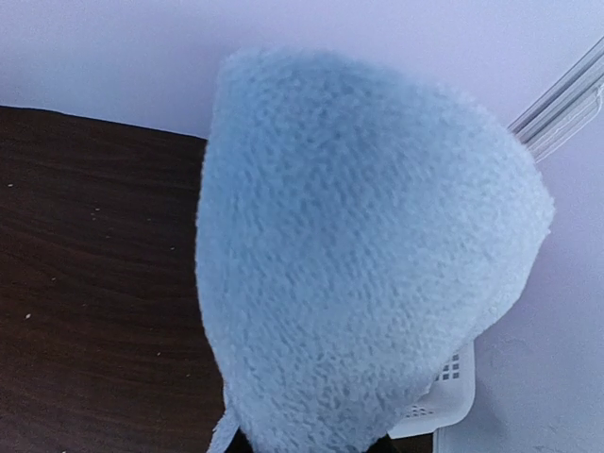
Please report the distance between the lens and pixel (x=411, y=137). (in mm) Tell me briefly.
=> The z-distance from the camera to pixel (x=411, y=137) is 54 mm.
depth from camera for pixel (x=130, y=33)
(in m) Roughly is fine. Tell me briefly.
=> From where the picture was taken, pixel (x=130, y=33) is about 0.28 m away.
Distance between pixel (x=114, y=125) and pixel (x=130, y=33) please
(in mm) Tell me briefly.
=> Going straight from pixel (x=114, y=125) to pixel (x=130, y=33) covers 153 mm.
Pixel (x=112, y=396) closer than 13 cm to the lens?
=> No
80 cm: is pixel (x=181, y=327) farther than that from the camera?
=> No
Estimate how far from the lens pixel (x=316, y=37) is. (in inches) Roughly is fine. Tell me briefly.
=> Along the camera's viewing axis, pixel (x=316, y=37) is 12 in out.
